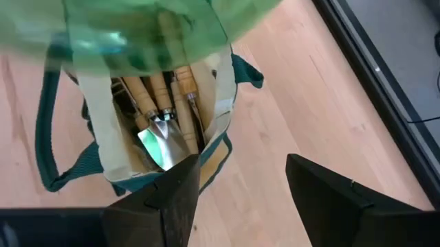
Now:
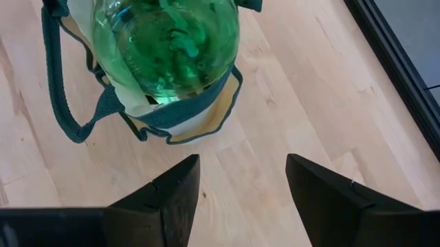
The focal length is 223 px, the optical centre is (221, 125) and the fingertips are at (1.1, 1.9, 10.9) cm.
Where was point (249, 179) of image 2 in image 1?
[241, 212]
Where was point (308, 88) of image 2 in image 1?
[301, 123]
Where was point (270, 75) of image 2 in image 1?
[265, 109]
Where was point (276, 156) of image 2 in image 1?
[268, 190]
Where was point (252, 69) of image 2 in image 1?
[248, 104]
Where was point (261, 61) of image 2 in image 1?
[256, 95]
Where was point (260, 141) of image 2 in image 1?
[253, 174]
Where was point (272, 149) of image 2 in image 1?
[264, 182]
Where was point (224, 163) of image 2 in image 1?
[216, 197]
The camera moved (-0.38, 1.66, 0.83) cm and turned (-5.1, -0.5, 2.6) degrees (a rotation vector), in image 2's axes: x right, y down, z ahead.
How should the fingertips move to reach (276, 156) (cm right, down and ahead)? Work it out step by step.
In image 1: (268, 190)
Lens distortion: small
Without the rotation = (268, 190) rotated by (5.1, 0.5, -2.6) degrees = (271, 167)
Shift in y = 167 - 156 = 11 px
Pixels from centre = 167 - 125 = 42 px
Depth = (focal length · move down - pixels from centre · move ahead) / shift = (223 · 1.66 - 42 · 0.83) / 11 = (370.18 - 34.86) / 11 = 335.32 / 11 = 30.5 cm
Right of the camera ≈ 7.6 cm
Down from the camera ≈ 4.4 cm
Offset = (right, down, depth) - fingertips = (7.6, 4.4, 30.5) - (1.1, 1.9, 10.9) = (6.5, 2.5, 19.6) cm
Is that point where the fingertips would close? no
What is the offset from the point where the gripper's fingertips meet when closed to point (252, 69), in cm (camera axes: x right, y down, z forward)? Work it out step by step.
In image 1: (248, 104)
Lens distortion: small
Without the rotation = (248, 104) rotated by (5.1, 0.5, -2.6) degrees = (249, 82)
Shift in y = 82 - 69 = 13 px
Pixels from centre = 82 - 125 = -43 px
Depth = (focal length · move down - pixels from centre · move ahead) / shift = (223 · 1.66 - (-43) · 0.83) / 13 = (370.18 - (-35.69)) / 13 = 405.87 / 13 = 31.2 cm
Right of the camera = (x - centre x) · depth / focal length = (252 - 221) · 31.2 / 223 = 4.3 cm
Down from the camera = (y - centre y) · depth / focal length = (69 - 125) · 31.2 / 223 = -7.8 cm
Offset = (right, down, depth) - fingertips = (4.3, -7.8, 31.2) - (1.1, 1.9, 10.9) = (3.2, -9.7, 20.3) cm
Is that point where the fingertips would close? no
